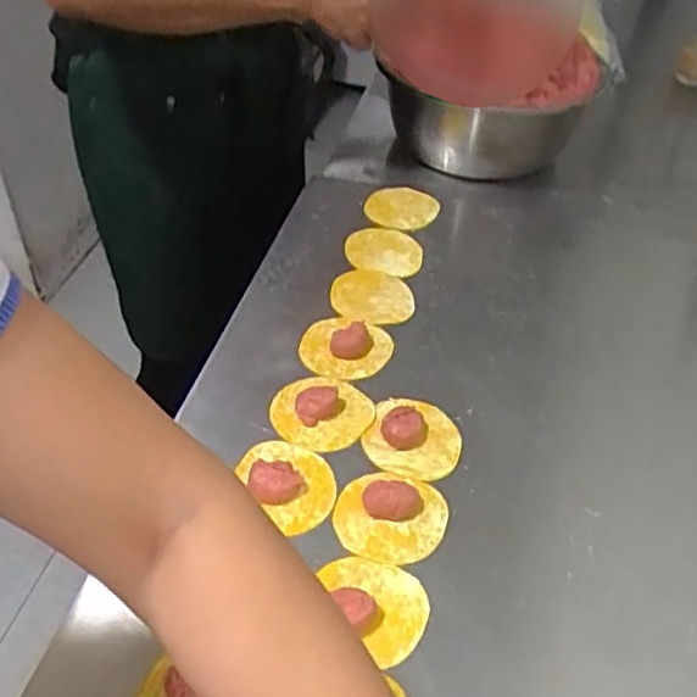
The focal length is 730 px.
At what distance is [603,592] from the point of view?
1.779 ft

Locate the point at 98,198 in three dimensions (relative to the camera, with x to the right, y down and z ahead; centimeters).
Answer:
(-35.4, -21.3, 103.5)

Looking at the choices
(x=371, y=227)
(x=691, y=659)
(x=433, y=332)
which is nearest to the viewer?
(x=691, y=659)

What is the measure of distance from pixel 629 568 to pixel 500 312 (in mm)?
288

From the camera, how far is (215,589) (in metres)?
0.275

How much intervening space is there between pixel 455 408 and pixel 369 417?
77mm

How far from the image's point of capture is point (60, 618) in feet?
1.851

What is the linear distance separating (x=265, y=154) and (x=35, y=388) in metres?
0.787

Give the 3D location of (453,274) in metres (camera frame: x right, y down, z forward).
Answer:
(0.114, -0.080, 0.792)

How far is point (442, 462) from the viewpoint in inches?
23.90

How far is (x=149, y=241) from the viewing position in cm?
104.6

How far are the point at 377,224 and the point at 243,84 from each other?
27.2 centimetres

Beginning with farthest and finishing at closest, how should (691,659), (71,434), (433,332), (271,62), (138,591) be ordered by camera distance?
(271,62) → (433,332) → (691,659) → (138,591) → (71,434)

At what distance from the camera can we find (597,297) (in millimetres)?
763

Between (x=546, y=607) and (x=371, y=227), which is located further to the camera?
(x=371, y=227)

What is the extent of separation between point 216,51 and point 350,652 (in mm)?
809

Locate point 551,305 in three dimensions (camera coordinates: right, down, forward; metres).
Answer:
(0.208, -0.044, 0.751)

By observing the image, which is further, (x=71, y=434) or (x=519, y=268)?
(x=519, y=268)

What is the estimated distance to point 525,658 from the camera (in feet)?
1.721

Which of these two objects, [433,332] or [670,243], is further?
[670,243]

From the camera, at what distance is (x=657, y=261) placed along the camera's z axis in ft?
2.726

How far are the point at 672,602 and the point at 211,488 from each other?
1.365 feet

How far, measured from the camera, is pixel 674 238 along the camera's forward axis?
865 mm
